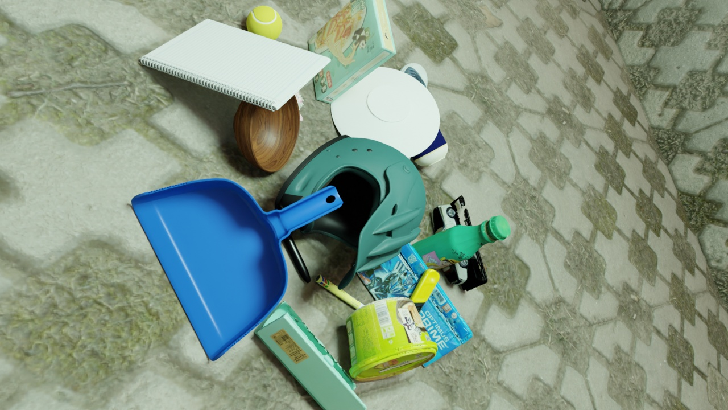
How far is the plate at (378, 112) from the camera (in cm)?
106.3
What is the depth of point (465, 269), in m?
1.062
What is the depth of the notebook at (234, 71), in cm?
83.6
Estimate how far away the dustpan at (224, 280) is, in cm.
71.9
